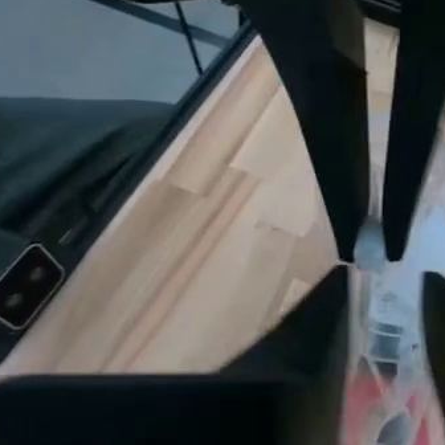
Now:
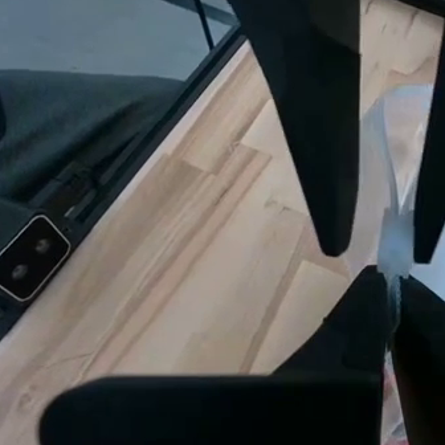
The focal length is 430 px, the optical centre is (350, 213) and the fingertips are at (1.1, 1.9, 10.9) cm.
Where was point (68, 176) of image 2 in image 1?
[59, 204]
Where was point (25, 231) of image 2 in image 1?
[20, 260]
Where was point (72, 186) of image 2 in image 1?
[64, 213]
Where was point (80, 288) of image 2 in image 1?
[75, 313]
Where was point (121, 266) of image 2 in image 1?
[115, 291]
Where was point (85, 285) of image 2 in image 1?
[80, 310]
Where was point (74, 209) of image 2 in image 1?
[68, 236]
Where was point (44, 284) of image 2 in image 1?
[38, 311]
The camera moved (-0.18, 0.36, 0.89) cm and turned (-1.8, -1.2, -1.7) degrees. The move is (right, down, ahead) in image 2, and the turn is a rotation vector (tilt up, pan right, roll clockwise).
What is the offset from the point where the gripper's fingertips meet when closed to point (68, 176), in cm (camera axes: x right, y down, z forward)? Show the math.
In image 1: (59, 204)
Lens distortion: small
With the camera's turn undone = (59, 204) rotated by (1.8, 1.2, 1.7) degrees = (72, 182)
Parallax in y = 182 - 176 = 6 px, too small to triangulate
Depth by eye: about 27.0 cm
Right of the camera: about -17.9 cm
Down from the camera: about -2.3 cm
Offset = (right, down, depth) - fingertips = (-17.9, -2.3, 27.0) - (1.1, 1.9, 10.9) = (-19.0, -4.2, 16.1) cm
Between the fingers? no
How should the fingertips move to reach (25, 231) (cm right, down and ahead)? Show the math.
In image 1: (20, 260)
Lens distortion: small
With the camera's turn undone = (20, 260) rotated by (1.8, 1.2, 1.7) degrees = (34, 236)
Parallax in x = 34 - 25 = 9 px, too small to triangulate
Depth by eye: about 23.5 cm
Right of the camera: about -18.0 cm
Down from the camera: about 1.0 cm
Offset = (right, down, depth) - fingertips = (-18.0, 1.0, 23.5) - (1.1, 1.9, 10.9) = (-19.1, -0.9, 12.6) cm
Between the fingers? no
